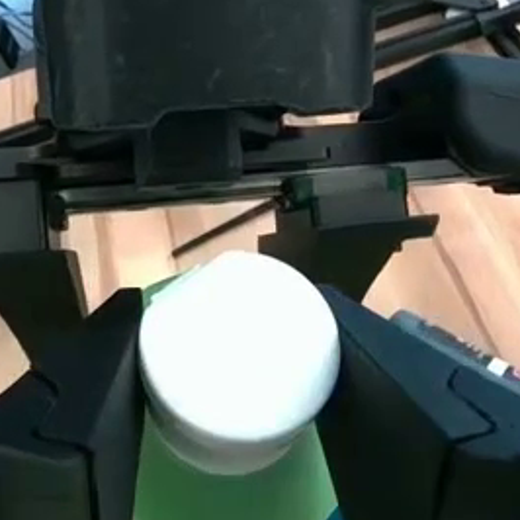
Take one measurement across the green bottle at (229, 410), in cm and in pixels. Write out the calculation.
Physical size ≈ 2.2 cm
Edge pixels: (149, 409), (317, 412)
Size in pixels = sqrt((317 - 149)^2 + (412 - 409)^2) = 168 px
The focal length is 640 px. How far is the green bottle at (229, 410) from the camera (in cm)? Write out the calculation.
Depth = focal length * physical size / size in pixels = 640 * 2.2 / 168 = 8.4 cm
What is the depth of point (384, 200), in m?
0.146
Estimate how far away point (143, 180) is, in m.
0.139
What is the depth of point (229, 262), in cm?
9.2
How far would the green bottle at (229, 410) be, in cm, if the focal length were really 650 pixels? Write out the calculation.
Depth = focal length * physical size / size in pixels = 650 * 2.2 / 168 = 8.5 cm
